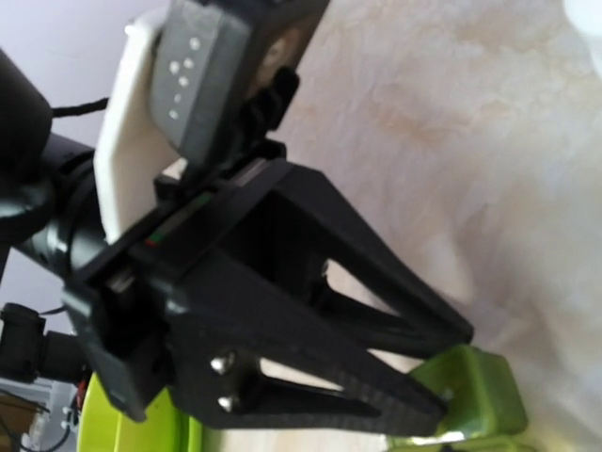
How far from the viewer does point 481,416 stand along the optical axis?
0.389ft

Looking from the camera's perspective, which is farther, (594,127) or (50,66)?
(50,66)

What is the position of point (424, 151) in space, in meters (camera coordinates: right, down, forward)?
(0.056, -0.033, 0.205)

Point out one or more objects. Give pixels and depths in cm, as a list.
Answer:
- small dark green pill box (475, 386): 12.4 cm

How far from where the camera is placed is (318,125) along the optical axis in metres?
0.288

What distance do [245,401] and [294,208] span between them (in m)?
0.064

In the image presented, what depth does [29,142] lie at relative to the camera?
0.153 m

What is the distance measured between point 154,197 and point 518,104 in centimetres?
13.5

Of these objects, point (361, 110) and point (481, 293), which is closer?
point (481, 293)

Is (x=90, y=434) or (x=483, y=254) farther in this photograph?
(x=90, y=434)

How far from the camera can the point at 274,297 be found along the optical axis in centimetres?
12.6

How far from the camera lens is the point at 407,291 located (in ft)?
0.478

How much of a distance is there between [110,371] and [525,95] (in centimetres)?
17.2

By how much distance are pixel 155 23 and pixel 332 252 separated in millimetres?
89

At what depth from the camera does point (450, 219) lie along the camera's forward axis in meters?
0.182

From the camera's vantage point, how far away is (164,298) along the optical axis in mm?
123

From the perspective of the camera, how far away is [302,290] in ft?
0.571

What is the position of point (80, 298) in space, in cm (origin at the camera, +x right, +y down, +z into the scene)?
(-5.7, 1.9, 12.0)
